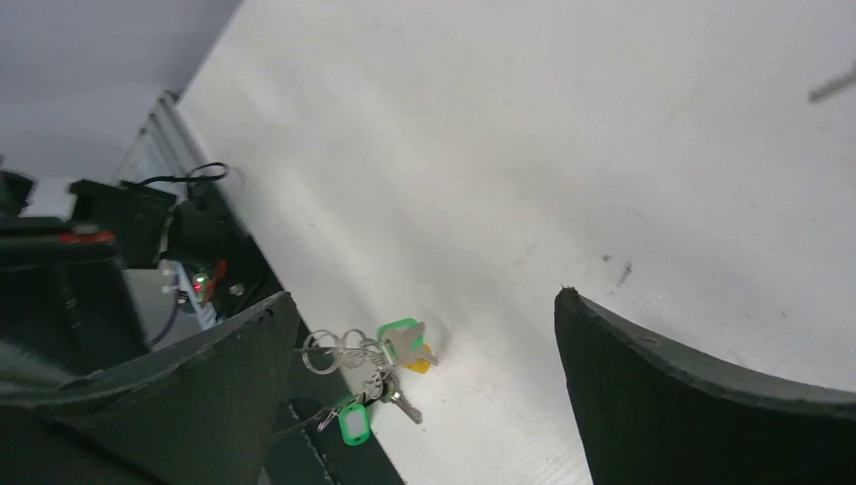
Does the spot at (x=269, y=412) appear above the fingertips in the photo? No.
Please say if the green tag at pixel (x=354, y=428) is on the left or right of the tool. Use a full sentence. With respect to the fingers, the green tag at pixel (x=354, y=428) is located on the left.
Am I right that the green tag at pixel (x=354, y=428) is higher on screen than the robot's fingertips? No.
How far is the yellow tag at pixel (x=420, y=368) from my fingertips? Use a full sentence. The yellow tag at pixel (x=420, y=368) is located 21.5 cm from the end effector's fingertips.
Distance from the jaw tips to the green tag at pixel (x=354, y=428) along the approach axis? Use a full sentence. Ignoring sideways offset, the green tag at pixel (x=354, y=428) is ahead of the fingertips along the approach axis by 3.4 cm.
